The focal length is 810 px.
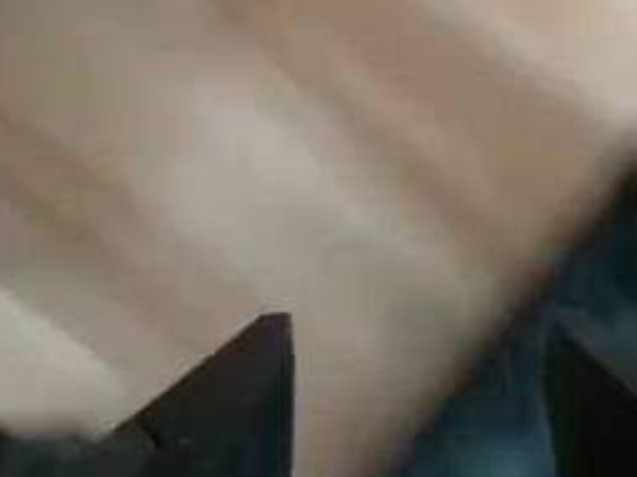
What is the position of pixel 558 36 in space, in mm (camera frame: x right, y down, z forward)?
(80, -67, 264)

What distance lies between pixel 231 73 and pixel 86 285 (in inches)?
3.55

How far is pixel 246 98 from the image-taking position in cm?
27.9

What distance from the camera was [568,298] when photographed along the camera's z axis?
267 mm

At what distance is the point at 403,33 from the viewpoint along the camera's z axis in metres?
0.271

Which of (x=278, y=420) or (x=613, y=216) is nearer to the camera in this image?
(x=278, y=420)

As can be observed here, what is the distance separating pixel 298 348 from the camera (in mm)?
281

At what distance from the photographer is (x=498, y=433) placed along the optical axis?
272 mm

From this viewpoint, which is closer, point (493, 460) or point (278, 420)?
point (278, 420)

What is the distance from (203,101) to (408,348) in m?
0.110

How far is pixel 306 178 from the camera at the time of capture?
10.93 inches

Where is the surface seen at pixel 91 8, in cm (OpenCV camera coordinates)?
(-7.9, -8.1, 28.5)

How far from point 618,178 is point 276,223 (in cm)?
11.6

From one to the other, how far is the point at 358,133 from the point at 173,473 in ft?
0.716

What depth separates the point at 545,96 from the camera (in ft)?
0.872

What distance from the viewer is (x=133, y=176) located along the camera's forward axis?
11.23 inches

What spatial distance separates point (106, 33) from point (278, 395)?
0.747 feet

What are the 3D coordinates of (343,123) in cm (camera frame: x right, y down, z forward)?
(0.9, -3.9, 27.5)

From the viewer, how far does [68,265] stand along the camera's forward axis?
0.290m

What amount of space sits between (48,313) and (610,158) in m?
0.201

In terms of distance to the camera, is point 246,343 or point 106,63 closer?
point 246,343
